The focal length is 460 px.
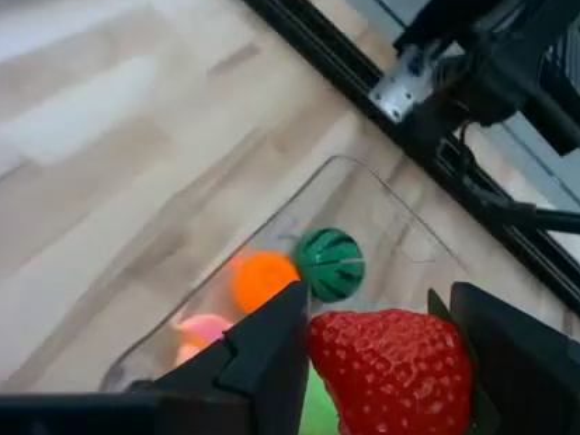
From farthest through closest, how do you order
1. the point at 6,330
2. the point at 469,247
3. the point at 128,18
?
the point at 469,247 → the point at 128,18 → the point at 6,330

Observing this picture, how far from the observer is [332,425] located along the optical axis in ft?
1.007

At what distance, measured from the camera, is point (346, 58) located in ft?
1.854

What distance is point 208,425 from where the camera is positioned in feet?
0.156

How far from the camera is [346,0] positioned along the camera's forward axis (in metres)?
0.657

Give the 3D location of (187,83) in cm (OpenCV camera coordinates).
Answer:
(-9.5, -12.6, 44.2)

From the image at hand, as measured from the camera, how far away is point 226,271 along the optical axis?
1.212ft

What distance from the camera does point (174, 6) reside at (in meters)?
0.482

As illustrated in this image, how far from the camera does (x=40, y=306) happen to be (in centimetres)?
29.8

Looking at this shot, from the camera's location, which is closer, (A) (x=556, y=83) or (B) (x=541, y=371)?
(B) (x=541, y=371)

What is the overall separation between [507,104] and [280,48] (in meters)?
0.263

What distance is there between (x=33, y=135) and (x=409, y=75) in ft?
1.367

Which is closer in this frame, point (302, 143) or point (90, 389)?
point (90, 389)

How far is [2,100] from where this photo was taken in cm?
34.9

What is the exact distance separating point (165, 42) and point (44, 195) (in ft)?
0.661

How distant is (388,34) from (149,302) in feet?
1.771

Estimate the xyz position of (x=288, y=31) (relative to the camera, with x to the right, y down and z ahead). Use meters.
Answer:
(0.000, -0.223, 0.547)
